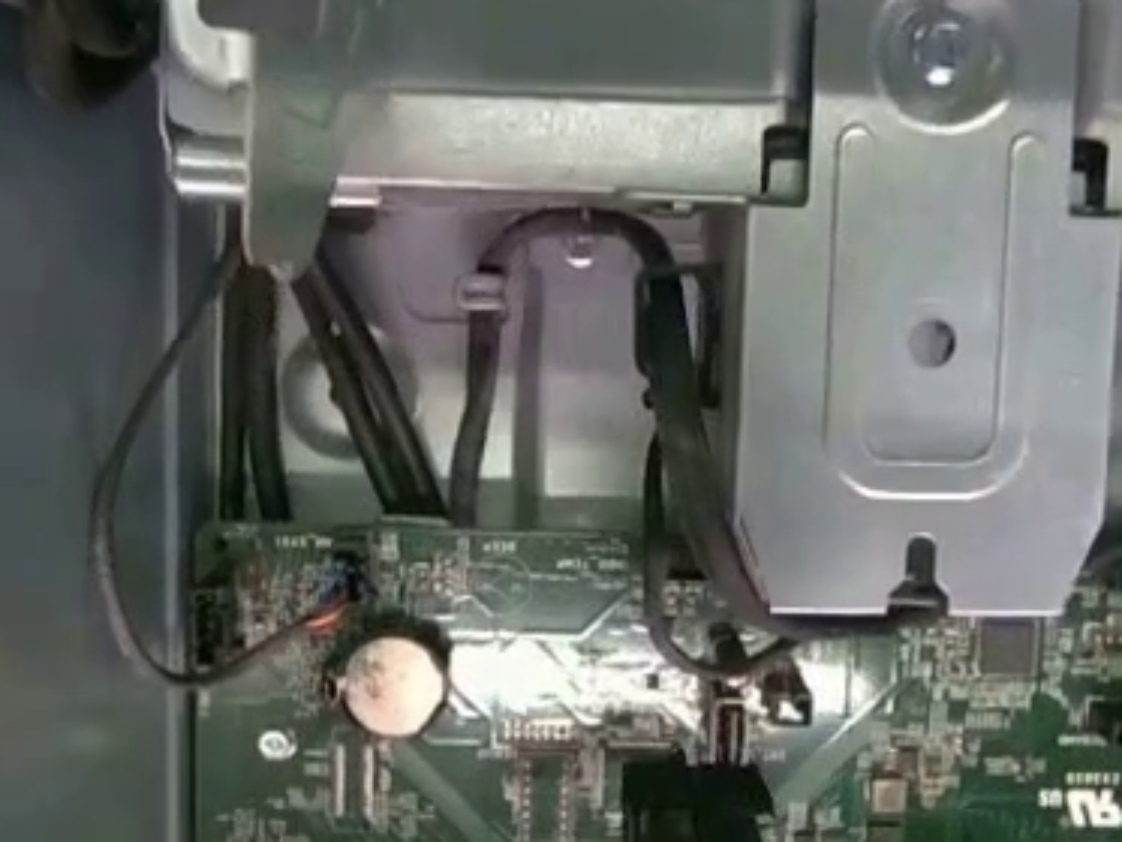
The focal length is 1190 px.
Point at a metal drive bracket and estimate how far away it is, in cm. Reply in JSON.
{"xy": [921, 311], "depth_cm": 15.4}
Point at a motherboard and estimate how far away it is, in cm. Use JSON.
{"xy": [1096, 774], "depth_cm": 24.8}
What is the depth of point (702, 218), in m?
0.173
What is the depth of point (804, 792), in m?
0.246
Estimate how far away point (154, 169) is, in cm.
21.7
